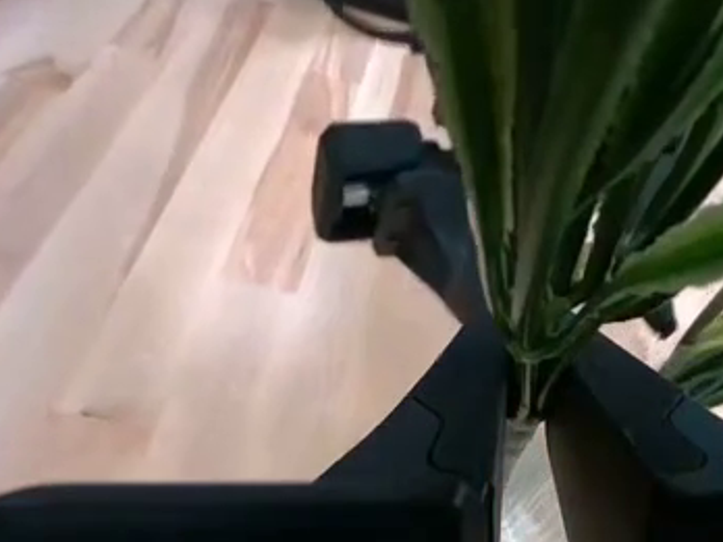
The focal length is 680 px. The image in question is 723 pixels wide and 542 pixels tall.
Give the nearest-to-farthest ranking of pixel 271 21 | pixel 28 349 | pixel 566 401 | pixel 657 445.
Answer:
pixel 657 445
pixel 566 401
pixel 28 349
pixel 271 21

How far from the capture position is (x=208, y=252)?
401mm

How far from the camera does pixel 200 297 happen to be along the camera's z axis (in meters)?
0.380

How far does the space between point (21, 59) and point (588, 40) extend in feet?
1.613

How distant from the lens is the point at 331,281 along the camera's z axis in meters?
0.404

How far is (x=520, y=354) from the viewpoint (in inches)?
3.41

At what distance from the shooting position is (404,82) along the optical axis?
552 mm

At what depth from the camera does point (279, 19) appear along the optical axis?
1.882ft

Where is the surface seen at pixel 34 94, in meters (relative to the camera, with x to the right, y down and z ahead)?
(-0.204, -0.113, 0.458)

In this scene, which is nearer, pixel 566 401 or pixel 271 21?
pixel 566 401

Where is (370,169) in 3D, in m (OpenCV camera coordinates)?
(0.005, -0.040, 0.264)

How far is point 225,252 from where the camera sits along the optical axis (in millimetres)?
403

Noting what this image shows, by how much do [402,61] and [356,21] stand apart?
0.204 feet

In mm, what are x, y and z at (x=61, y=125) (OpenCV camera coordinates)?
(-182, -91, 444)

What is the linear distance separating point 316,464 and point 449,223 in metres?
0.143

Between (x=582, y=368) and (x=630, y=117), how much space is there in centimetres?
3.1

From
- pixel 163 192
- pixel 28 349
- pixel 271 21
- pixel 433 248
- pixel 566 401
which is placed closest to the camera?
pixel 566 401

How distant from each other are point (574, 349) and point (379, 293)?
32.0 centimetres

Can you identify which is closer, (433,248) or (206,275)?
(433,248)

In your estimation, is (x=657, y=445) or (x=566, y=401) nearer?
(x=657, y=445)

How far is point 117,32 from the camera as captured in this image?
517 mm

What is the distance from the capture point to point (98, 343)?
13.89 inches

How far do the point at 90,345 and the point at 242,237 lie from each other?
10.2 cm
